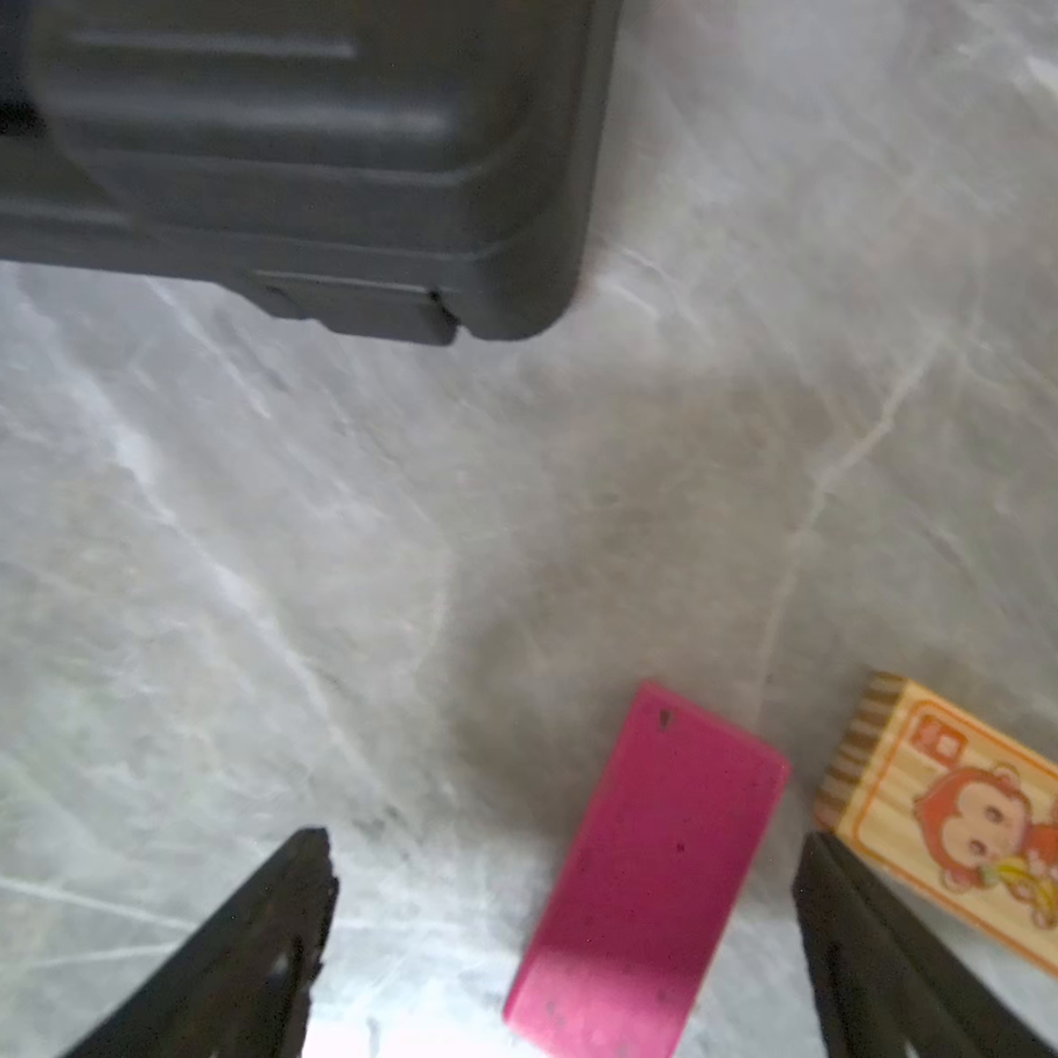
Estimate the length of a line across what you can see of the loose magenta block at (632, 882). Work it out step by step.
True size: about 2.9 cm
Endpoints: (568, 855), (727, 922)
Size in pixels = sqrt((727 - 568)^2 + (922 - 855)^2) = 173 px
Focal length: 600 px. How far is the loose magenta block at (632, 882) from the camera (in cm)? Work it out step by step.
Distance from the camera = focal length * true size / size in pixels = 600 * 2.9 / 173 = 10.1 cm
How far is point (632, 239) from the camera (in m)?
0.133
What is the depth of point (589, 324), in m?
0.132
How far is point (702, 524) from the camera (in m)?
0.124
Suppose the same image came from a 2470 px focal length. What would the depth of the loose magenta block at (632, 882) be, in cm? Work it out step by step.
Distance from the camera = focal length * true size / size in pixels = 2470 * 2.9 / 173 = 41.4 cm
